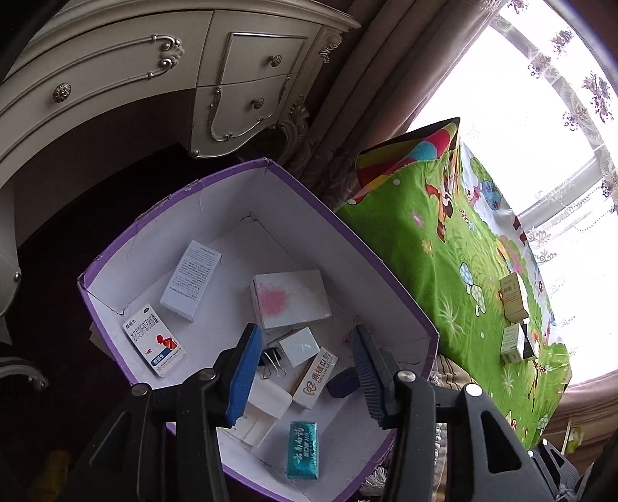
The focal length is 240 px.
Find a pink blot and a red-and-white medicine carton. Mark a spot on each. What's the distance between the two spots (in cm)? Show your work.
Pink blot: at (274, 301), depth ≈ 27.3 cm
Red-and-white medicine carton: at (153, 345), depth ≈ 19.6 cm
Difference across the image ≈ 12.2 cm
Depth difference = 27.3 − 19.6 = 7.7 cm
Total distance = √(difference across the image² + depth difference²) = √(12.2² + 7.7²) = 14.4 cm
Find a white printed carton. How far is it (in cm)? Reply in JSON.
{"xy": [190, 285], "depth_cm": 23.9}
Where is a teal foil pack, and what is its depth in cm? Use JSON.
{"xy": [302, 450], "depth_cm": 19.4}
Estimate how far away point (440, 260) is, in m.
0.31
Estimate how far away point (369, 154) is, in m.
0.50
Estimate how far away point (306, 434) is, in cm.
20.9
